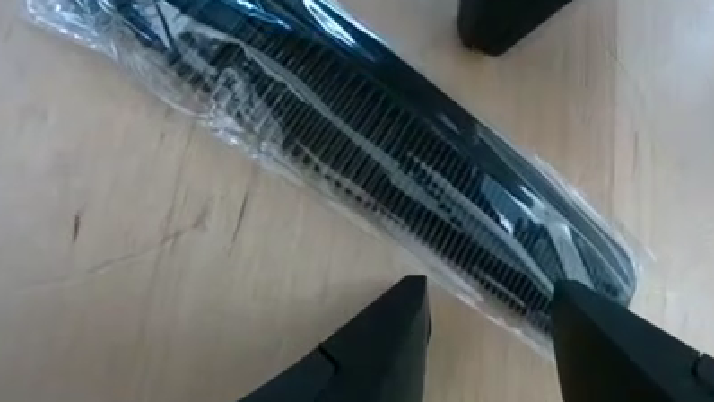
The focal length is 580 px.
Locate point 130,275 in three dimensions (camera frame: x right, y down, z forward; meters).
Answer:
(-0.032, 0.011, 0.089)

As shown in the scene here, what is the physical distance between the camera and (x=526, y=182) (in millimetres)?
114

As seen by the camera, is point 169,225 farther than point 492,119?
No

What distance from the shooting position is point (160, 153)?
0.093 meters

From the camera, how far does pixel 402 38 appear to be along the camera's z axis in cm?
11.2

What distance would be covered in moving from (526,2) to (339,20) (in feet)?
0.117

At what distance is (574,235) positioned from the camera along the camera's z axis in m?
0.115

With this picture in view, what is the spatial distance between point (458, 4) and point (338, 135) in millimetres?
41

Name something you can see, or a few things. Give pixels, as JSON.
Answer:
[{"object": "clear-wrapped black plastic comb", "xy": [339, 124]}]

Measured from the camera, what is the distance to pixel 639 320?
0.265 ft

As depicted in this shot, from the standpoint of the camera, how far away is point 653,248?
0.405 feet

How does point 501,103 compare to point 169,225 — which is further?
point 501,103

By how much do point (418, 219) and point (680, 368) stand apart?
0.166 feet

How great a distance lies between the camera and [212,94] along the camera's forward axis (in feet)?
0.317

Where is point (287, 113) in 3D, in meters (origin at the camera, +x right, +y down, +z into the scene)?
(-0.011, -0.015, 0.100)

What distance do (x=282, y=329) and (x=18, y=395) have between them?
0.035 metres

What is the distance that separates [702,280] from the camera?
4.99 inches

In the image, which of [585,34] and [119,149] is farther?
[585,34]
